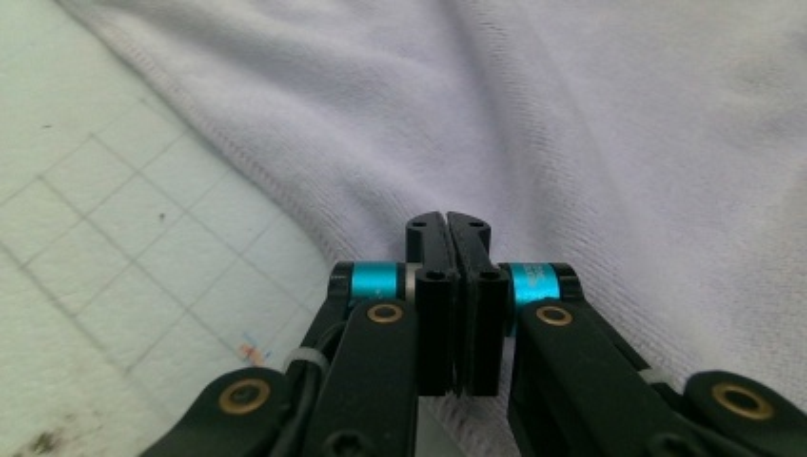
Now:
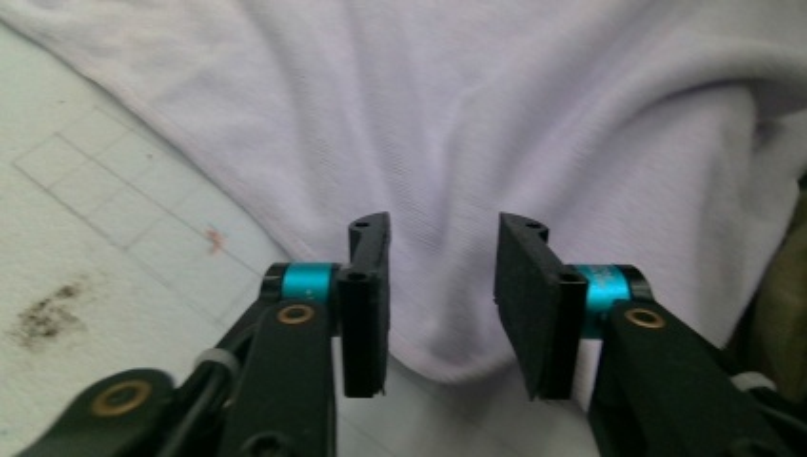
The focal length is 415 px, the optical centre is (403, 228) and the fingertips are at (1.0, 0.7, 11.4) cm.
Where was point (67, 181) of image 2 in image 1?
[51, 254]
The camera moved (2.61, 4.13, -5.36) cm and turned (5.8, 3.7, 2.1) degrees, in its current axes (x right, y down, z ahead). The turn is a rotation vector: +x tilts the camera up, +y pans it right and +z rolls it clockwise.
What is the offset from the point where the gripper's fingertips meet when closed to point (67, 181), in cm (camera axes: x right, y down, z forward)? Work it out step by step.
Same point in image 1: (51, 254)
Lens distortion: small
With the camera's turn undone = (51, 254) rotated by (-5.8, -3.7, -2.1) degrees = (-1, 314)
Parallax in y = 314 - 181 = 133 px
Pixels from centre = 314 - 228 = 86 px
Depth = (focal length * move down - pixels from centre * move ahead) / parallax = (415 * 4.13 - 86 * (-5.36)) / 133 = (1713.95 - (-460.96)) / 133 = 2174.91 / 133 = 16.4 cm
Right of the camera ≈ -13.5 cm
Down from the camera ≈ -1.9 cm
Offset = (right, down, depth) - fingertips = (-13.5, -1.9, 16.4) - (1.0, 0.7, 11.4) = (-14.5, -2.6, 5.0) cm
Is that point where the fingertips would close? no
